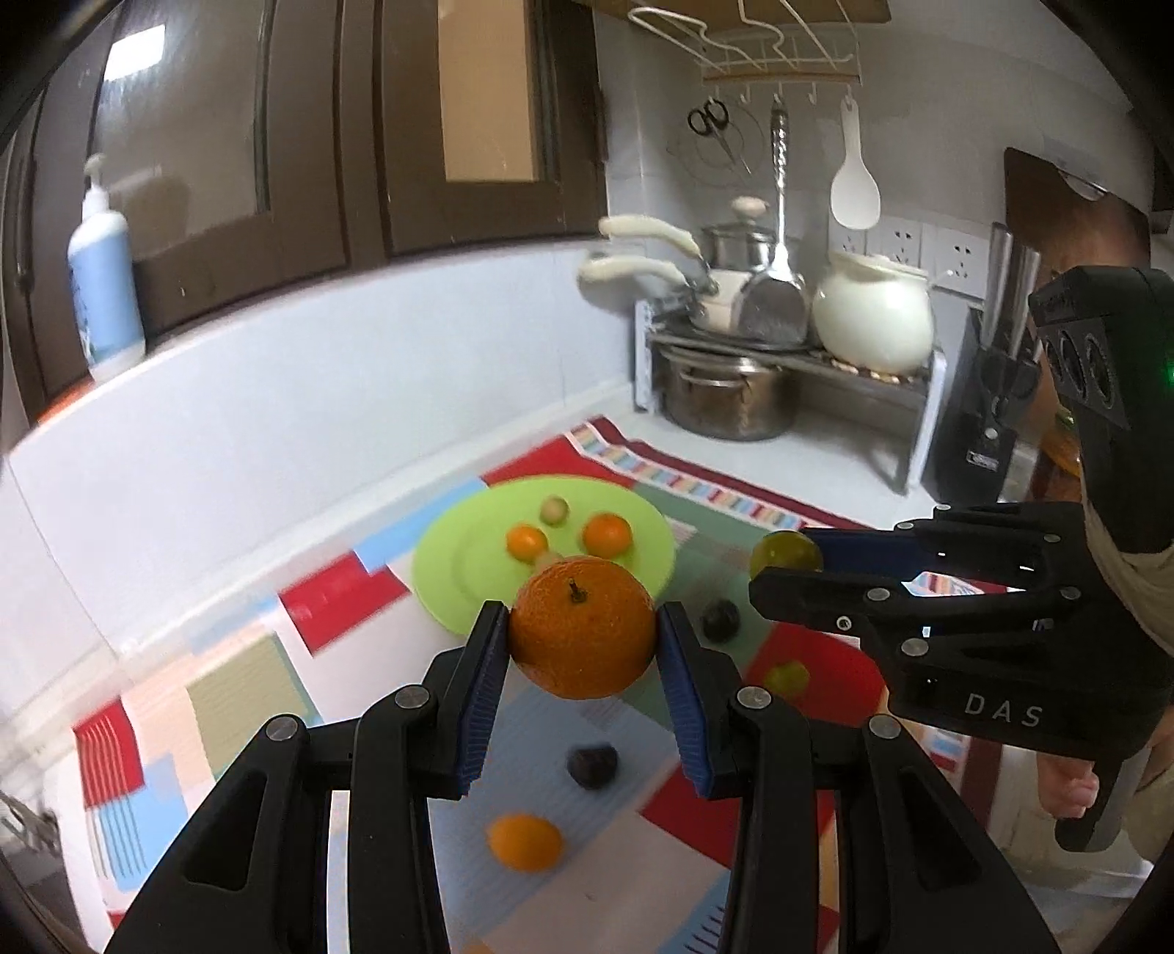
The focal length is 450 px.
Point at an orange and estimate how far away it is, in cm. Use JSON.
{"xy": [580, 621], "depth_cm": 10.1}
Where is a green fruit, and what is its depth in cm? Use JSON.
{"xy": [784, 548], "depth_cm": 14.7}
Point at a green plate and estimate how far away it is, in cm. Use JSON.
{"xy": [462, 564], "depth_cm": 37.3}
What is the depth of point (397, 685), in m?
0.276
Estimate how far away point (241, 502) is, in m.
0.299
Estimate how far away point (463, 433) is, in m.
0.462
